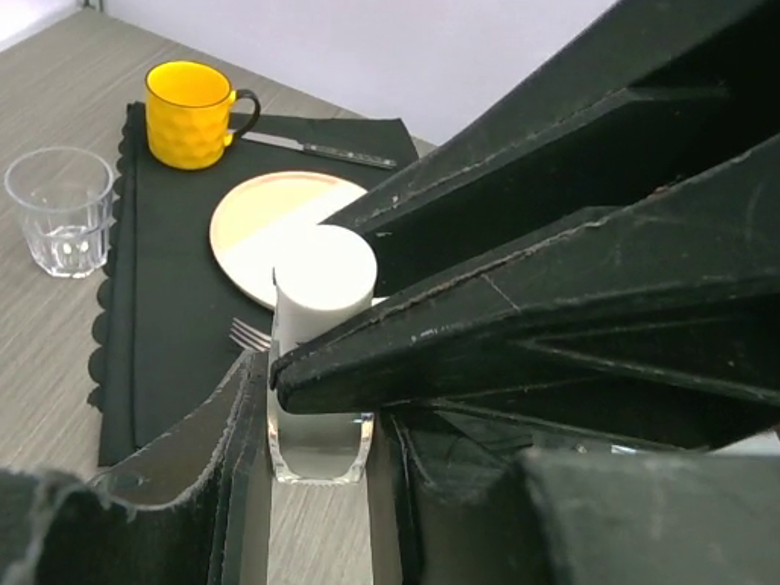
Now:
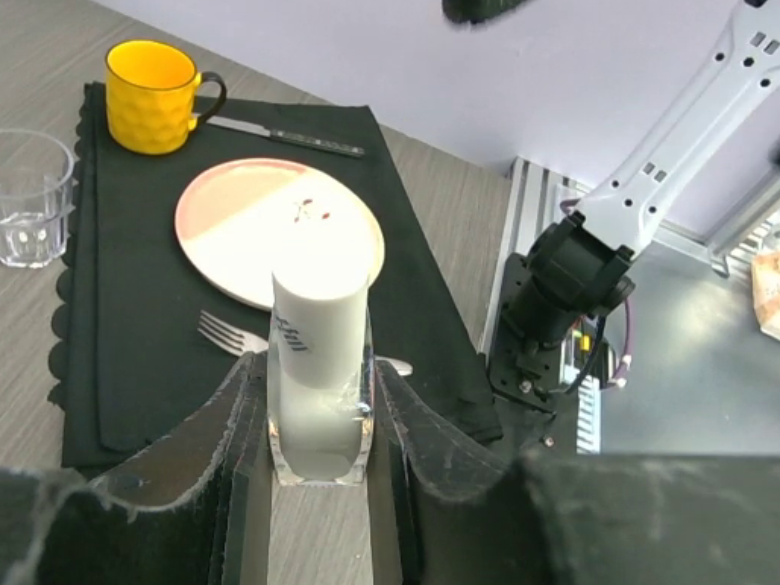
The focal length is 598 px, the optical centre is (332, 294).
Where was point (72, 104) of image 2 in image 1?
[115, 123]
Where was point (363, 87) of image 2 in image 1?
[392, 99]
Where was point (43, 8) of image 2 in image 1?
[90, 34]
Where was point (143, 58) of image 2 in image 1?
[180, 78]
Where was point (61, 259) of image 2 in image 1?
[102, 269]
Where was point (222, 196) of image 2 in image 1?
[255, 208]
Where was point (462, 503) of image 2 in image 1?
on the gripper
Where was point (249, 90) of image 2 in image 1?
[284, 106]
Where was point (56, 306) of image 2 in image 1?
[97, 313]
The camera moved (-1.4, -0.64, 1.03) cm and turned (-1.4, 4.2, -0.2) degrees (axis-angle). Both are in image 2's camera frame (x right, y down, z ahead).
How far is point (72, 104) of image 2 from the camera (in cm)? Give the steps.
In image 1: (115, 123)
Lens distortion: small
With the camera's turn undone = (115, 123) rotated by (1.4, -4.2, 0.2) degrees = (63, 101)
Disparity in x = 63 − 72 = -9 px, too small to triangulate
Depth ≈ 66.1 cm
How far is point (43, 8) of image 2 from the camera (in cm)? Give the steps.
In image 1: (90, 34)
Lens distortion: small
With the camera's turn undone = (90, 34) rotated by (1.4, -4.2, 0.2) degrees = (35, 6)
Disparity in x = 35 − 43 = -8 px, too small to triangulate
Depth ≈ 77.1 cm
